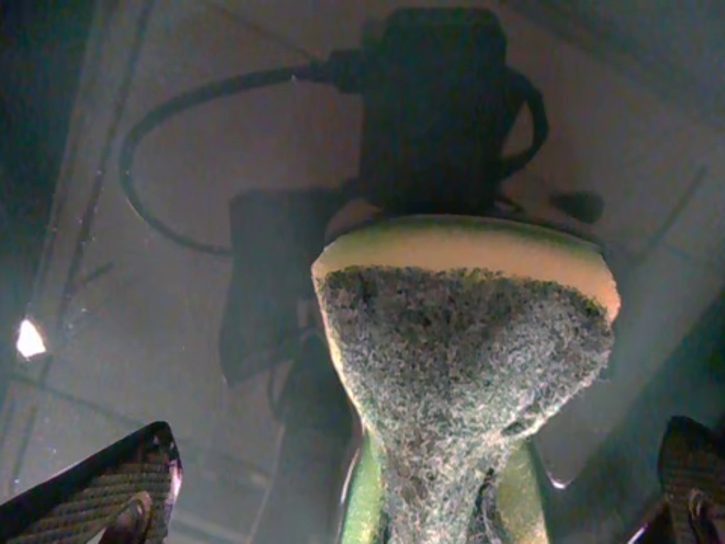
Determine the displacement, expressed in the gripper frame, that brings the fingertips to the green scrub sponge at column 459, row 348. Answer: right 0.007 m, up 0.024 m, back 0.001 m
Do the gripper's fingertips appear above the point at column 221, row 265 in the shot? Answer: no
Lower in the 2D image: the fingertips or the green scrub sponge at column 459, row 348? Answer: the fingertips
